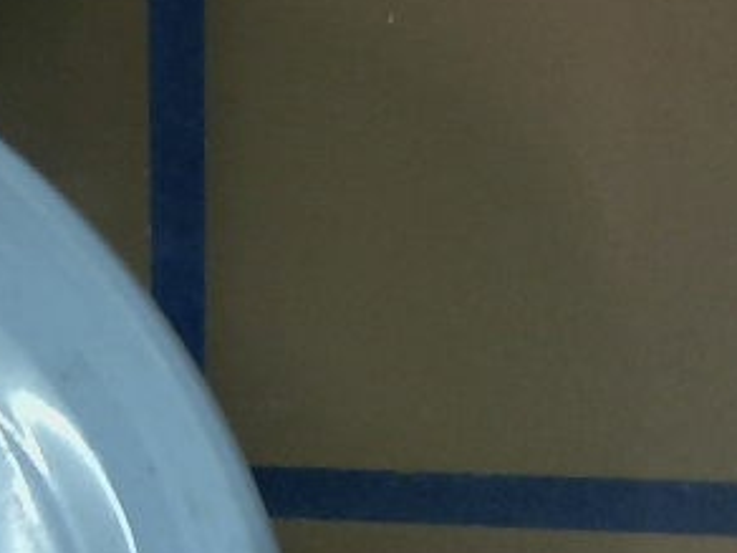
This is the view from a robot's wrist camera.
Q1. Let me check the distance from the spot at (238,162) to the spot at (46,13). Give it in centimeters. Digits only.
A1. 4.3

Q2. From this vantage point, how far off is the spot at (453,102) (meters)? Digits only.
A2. 0.206

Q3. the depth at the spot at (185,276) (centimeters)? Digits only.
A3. 20.9

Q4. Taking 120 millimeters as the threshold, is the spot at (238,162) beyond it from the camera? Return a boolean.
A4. true

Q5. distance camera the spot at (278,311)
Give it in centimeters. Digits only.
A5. 21.0

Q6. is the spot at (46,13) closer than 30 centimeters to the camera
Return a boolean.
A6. true

